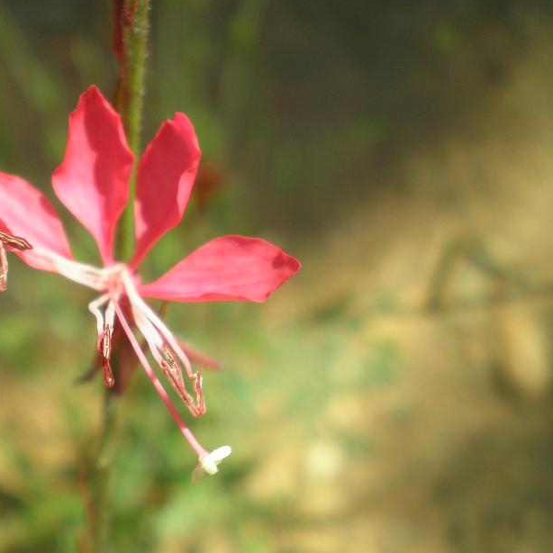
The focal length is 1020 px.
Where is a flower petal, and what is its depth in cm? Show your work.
Location: (95, 169)
Edges: (93, 86), (105, 263)
Apparent span = √((105 − 93)² + (263 − 86)²) = 177 px
True span ≈ 1.4 cm
Depth = focal length × true span ÷ apparent span = 1020 × 1.4 ÷ 177 = 8.1 cm
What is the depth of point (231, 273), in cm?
7.8
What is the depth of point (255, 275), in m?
0.077
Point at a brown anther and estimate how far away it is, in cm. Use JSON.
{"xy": [180, 384], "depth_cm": 8.0}
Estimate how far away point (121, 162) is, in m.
0.078
